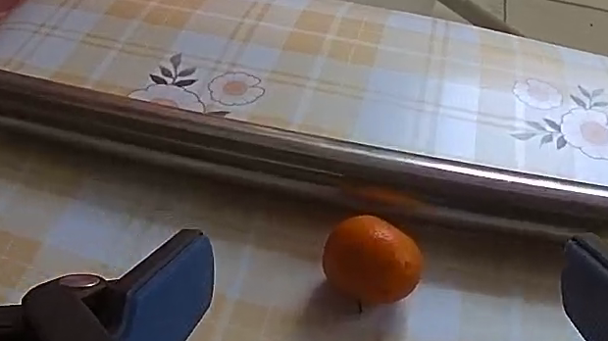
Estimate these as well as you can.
Prompt: Is the lone mandarin's width bigger than 2.5 in?
Response: No

